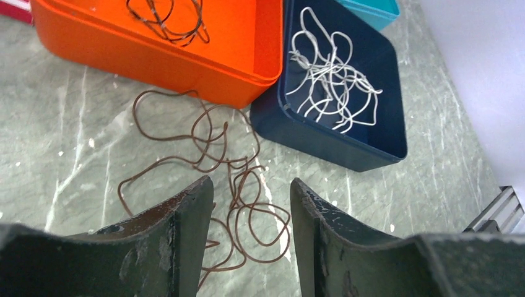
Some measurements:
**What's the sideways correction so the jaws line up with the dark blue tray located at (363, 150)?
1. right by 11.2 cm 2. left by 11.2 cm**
1.

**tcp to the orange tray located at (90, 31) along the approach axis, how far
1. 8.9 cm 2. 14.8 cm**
1.

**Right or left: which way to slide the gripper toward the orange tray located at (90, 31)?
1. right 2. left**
2.

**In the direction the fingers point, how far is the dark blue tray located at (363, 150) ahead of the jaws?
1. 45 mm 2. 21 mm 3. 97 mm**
3.

